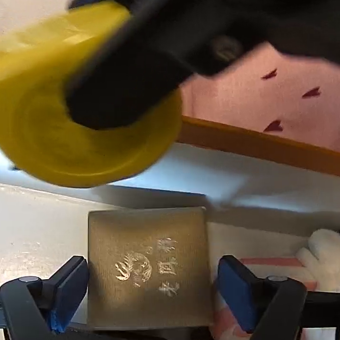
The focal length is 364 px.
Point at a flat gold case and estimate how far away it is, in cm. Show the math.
Pixel: (147, 266)
Edges: (145, 209), (150, 327)
Apparent span = sqrt((150 - 145)^2 + (327 - 209)^2) = 118 px
Real span ≈ 4.8 cm
Depth = focal length * real span / apparent span = 364 * 4.8 / 118 = 14.8 cm
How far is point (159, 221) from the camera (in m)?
0.147
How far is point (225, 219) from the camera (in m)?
0.184
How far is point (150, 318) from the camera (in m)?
0.135
